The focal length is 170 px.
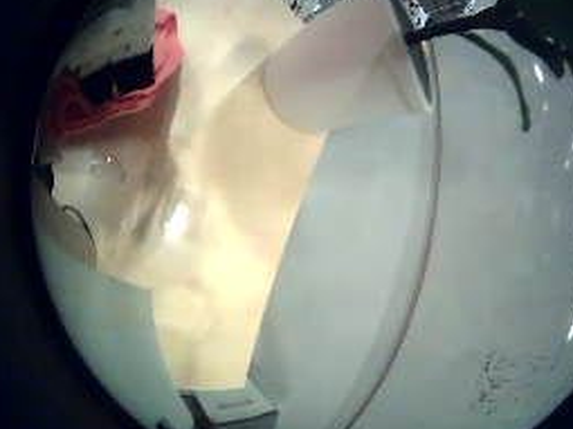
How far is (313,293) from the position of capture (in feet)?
2.530

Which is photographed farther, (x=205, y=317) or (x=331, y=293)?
(x=331, y=293)

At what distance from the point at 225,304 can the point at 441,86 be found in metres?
1.182

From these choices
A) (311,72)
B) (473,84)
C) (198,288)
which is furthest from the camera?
(473,84)

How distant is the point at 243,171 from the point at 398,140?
2.405ft

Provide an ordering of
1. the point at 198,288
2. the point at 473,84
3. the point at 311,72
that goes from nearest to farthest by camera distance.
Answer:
the point at 311,72
the point at 198,288
the point at 473,84

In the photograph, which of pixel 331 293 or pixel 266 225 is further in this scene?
pixel 331 293

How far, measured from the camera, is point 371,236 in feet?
2.030

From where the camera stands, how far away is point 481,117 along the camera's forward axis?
29.8 centimetres

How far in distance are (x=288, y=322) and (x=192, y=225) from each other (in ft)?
2.764

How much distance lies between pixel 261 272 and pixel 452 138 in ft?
2.640

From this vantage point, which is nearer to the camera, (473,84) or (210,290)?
(210,290)

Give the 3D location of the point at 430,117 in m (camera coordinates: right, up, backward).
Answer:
(0.638, 0.433, -0.495)

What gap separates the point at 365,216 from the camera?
0.662m

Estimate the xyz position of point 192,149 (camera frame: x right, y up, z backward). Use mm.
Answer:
(-124, 76, -197)

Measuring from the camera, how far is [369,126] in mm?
758

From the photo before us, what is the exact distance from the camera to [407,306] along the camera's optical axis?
0.450 meters

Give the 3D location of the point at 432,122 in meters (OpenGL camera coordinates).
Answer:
(0.635, 0.403, -0.486)

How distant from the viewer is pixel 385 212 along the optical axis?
59.6 centimetres

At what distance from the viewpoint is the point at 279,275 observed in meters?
0.982

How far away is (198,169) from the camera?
0.208 metres

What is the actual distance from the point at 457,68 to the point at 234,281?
52.17 inches

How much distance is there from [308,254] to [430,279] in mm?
558
